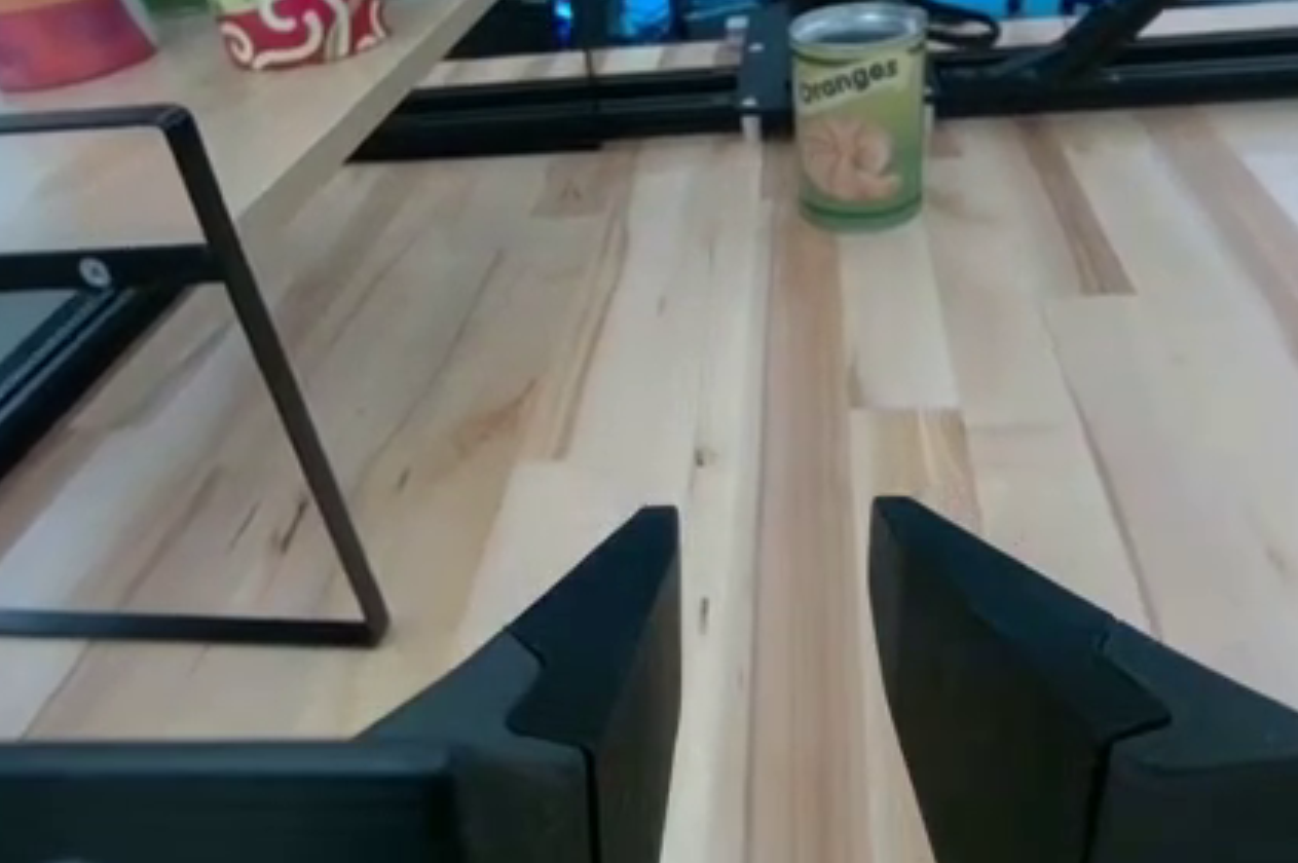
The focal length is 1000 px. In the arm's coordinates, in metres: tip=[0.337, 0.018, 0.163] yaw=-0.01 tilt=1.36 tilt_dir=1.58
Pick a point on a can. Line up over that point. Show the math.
Can: at (858, 38)
Going straight down, the gripper lands: below the picture
Offset right in the picture ≈ 0.070 m
Offset up in the picture ≈ 0.410 m
Picture right, in the arm's axes = (cos(yaw), sin(yaw)) = (cos(-0.01), sin(-0.01)) = (1.000, -0.010)
Picture up, in the arm's axes = (-sin(yaw), cos(yaw)) = (0.010, 1.000)
Move = offset right × picture right + offset up × picture up = 0.070 × (1.000, -0.010) + 0.410 × (0.010, 1.000) = (0.074, 0.409) m
New position = tip + move = (0.337, 0.018) + (0.074, 0.409) = (0.411, 0.427) m
Length of the move = √(0.074² + 0.409²) = 0.416 m
Lined up already (within 0.02 m)? 0.416 ≥ 0.02, so no
